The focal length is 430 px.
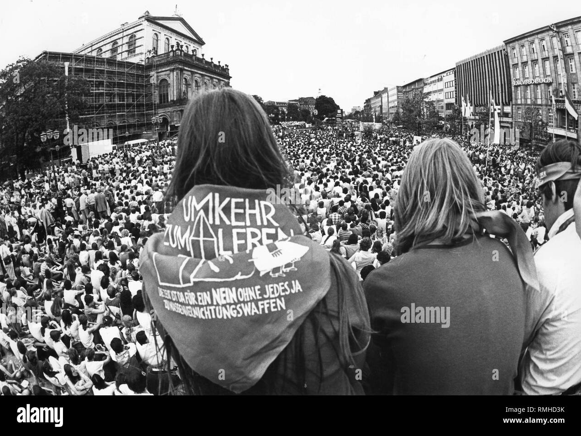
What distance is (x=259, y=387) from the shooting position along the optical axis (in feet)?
4.75

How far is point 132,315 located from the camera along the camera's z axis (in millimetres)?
5454

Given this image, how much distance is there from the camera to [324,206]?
33.6 ft

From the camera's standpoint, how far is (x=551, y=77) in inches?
392

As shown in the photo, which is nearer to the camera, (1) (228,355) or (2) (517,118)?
(1) (228,355)

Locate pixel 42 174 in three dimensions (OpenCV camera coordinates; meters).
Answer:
(-9.29, -1.62, 16.21)

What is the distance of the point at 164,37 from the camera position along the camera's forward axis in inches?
266

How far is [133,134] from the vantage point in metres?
17.8

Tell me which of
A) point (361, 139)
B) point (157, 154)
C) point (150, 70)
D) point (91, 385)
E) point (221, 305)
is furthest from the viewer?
point (361, 139)

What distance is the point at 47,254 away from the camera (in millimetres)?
10058

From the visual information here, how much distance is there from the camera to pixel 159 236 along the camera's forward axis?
153 centimetres

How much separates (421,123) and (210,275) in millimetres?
27271

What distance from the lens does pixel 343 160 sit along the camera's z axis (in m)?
20.5

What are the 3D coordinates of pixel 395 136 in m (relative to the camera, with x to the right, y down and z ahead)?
(7.50, -5.83, 31.03)

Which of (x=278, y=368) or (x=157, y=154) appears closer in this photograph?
(x=278, y=368)

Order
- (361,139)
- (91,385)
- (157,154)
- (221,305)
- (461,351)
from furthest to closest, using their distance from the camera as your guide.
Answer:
1. (361,139)
2. (157,154)
3. (91,385)
4. (461,351)
5. (221,305)

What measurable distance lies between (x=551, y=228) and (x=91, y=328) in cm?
526

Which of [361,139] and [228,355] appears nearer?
[228,355]

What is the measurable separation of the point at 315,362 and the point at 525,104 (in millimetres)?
14235

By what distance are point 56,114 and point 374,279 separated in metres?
10.2

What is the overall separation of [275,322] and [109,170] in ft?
63.2

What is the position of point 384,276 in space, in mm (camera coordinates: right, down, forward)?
(339, 209, 1551)
